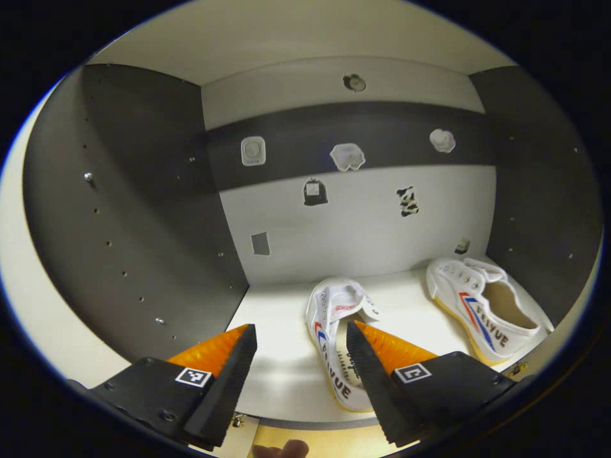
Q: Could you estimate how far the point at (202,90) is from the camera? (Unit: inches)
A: 8.6
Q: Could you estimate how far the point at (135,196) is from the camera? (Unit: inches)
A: 5.3
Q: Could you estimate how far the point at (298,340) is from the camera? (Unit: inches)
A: 9.0
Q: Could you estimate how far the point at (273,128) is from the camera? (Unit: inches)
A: 9.8
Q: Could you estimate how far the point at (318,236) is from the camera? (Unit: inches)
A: 12.4
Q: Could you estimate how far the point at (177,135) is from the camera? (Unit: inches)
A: 7.6
